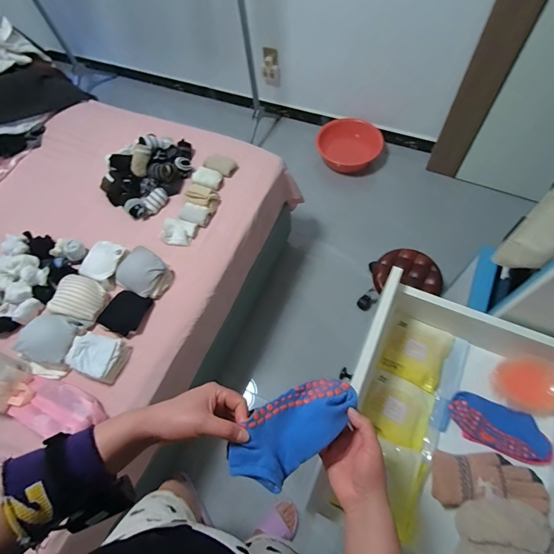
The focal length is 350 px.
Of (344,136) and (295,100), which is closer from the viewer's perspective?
(344,136)

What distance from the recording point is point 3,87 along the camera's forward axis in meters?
1.340

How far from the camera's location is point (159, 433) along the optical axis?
1.293 feet

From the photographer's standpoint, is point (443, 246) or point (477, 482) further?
point (443, 246)

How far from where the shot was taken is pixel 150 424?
0.395 m

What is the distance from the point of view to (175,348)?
99.4cm

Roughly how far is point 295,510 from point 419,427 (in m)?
0.761

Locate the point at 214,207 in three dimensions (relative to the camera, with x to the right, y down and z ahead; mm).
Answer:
(-211, -234, 1166)

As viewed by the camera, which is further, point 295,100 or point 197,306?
point 295,100

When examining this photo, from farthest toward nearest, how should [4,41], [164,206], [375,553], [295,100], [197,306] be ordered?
[295,100]
[4,41]
[164,206]
[197,306]
[375,553]

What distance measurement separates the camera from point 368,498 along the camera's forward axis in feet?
1.347

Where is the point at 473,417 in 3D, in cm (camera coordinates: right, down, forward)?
(39.9, 28.4, 70.1)

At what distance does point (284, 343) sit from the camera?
1748mm

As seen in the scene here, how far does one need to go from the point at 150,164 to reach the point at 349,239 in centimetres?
103.7

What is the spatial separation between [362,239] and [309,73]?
0.995 m

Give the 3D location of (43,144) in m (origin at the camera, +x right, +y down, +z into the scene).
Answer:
(-0.970, -0.550, 1.440)

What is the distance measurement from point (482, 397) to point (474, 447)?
0.321 feet

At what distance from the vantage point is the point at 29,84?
4.626ft

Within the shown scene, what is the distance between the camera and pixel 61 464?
364 millimetres

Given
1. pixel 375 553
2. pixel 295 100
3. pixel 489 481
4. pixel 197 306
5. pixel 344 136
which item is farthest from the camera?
pixel 295 100

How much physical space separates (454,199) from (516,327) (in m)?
1.220

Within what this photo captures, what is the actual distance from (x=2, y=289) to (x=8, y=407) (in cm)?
35.6

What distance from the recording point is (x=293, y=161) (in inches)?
83.35
